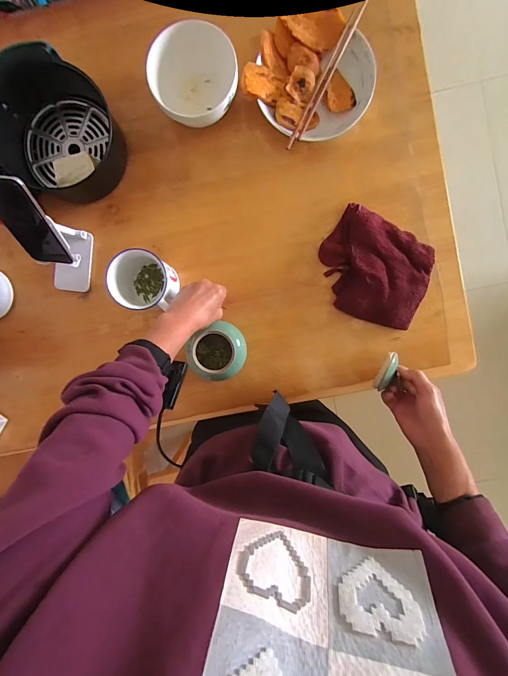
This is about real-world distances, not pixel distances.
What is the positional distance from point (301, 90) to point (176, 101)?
0.221 meters

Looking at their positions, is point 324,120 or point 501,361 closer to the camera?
point 324,120

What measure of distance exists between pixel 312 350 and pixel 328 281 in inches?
5.10

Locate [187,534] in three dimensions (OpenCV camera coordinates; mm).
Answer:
(-49, 145, 228)

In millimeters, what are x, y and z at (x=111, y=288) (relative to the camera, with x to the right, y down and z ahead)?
(-226, -79, 489)

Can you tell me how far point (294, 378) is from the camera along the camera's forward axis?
0.575m

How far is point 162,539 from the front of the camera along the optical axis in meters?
0.226

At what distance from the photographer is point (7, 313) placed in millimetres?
604

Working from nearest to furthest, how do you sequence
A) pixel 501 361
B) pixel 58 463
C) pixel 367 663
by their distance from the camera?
pixel 367 663 → pixel 58 463 → pixel 501 361

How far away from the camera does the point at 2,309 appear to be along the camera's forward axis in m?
0.599

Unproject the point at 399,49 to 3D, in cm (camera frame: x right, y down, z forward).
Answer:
(25.5, -50.4, 53.9)

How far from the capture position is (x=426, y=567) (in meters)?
0.212

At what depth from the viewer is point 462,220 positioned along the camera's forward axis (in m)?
1.424

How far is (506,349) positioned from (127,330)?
1642 mm

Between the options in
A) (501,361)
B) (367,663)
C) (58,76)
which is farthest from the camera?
(501,361)

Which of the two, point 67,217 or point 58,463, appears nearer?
point 58,463

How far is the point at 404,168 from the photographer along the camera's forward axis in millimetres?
546

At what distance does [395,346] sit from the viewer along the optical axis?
22.16 inches

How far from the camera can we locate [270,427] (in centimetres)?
36.1

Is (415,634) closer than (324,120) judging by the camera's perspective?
Yes

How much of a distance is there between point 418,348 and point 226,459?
403mm

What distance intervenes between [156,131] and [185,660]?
2.292 feet
